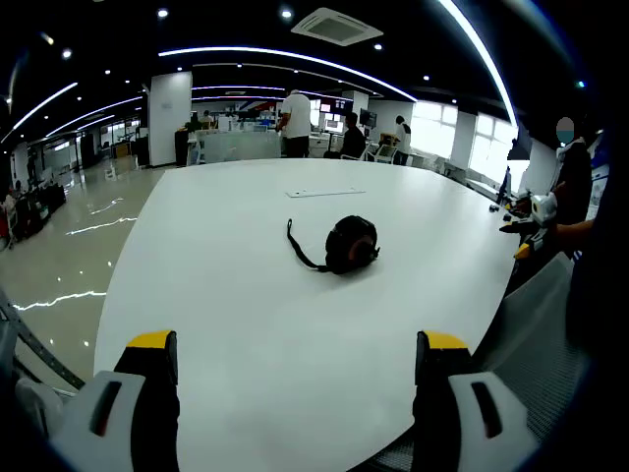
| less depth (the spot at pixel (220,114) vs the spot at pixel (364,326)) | the spot at pixel (364,326) |
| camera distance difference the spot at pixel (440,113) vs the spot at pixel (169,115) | 2.0 ft |
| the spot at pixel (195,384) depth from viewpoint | 0.5 ft |
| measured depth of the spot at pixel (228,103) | 18.0 ft |
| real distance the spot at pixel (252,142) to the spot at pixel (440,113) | 21.2 ft |
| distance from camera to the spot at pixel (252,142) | 3.5 ft |
